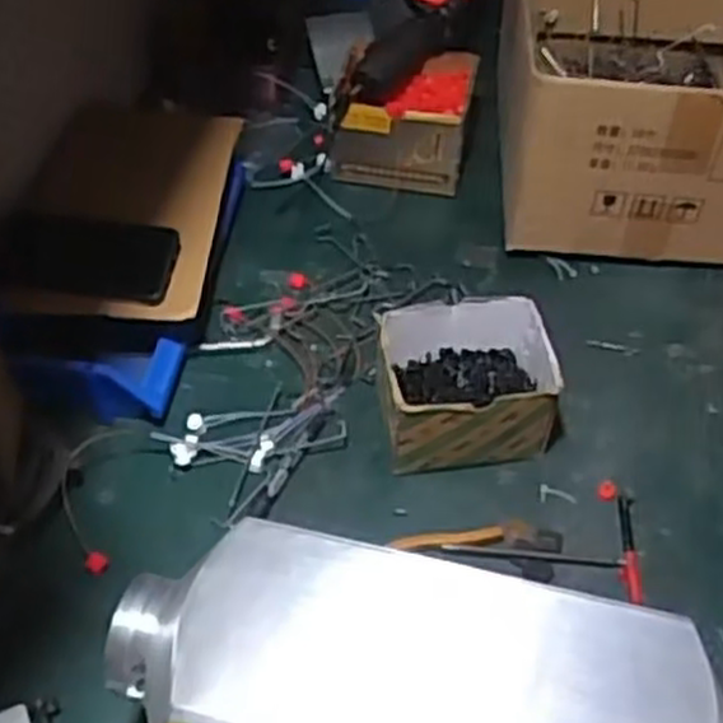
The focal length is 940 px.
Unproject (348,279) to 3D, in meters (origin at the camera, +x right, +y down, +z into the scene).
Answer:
(-0.014, -0.085, 0.976)

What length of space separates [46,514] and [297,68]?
0.670 meters

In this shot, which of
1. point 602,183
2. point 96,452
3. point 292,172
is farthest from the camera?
point 292,172

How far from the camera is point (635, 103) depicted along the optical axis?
0.850 metres

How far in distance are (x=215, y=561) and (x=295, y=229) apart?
0.549 metres

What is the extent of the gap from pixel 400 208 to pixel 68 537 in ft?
1.687

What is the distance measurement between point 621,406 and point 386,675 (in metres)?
0.450

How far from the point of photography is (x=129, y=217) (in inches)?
34.87

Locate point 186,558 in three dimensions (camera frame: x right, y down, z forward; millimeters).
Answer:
(-144, 162, 773)

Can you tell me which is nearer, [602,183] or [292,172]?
[602,183]

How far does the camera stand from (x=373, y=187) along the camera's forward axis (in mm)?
1081

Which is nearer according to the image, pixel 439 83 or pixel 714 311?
pixel 714 311

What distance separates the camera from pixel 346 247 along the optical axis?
1010 millimetres

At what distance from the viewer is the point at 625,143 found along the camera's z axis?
882mm

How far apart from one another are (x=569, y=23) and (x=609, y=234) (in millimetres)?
357

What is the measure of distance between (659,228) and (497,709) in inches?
23.45

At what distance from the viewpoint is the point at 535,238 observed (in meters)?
0.978

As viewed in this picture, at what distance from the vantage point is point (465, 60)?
1083 mm

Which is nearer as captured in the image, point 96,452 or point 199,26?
point 96,452

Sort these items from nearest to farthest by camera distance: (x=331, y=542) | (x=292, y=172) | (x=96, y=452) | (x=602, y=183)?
(x=331, y=542), (x=96, y=452), (x=602, y=183), (x=292, y=172)

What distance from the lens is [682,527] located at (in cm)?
79.3

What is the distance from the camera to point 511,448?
817 millimetres

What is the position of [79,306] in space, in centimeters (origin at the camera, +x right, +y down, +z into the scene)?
(-25.2, -5.0, 83.6)
